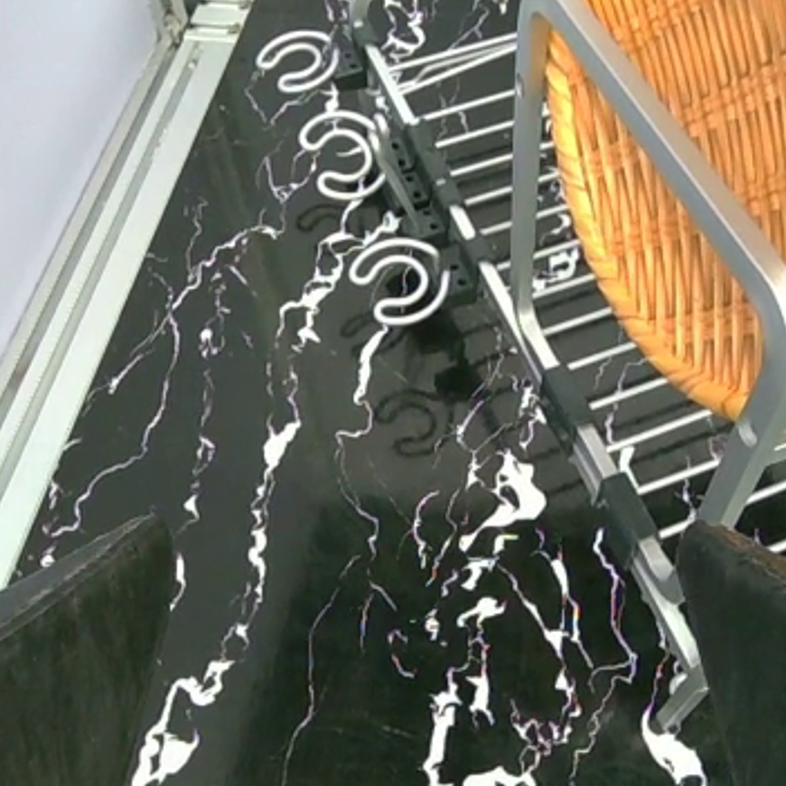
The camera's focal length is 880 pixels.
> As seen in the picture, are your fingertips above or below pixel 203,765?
Above
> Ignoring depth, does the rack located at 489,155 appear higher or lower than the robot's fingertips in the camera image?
Higher
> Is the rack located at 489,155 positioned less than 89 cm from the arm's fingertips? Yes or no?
Yes
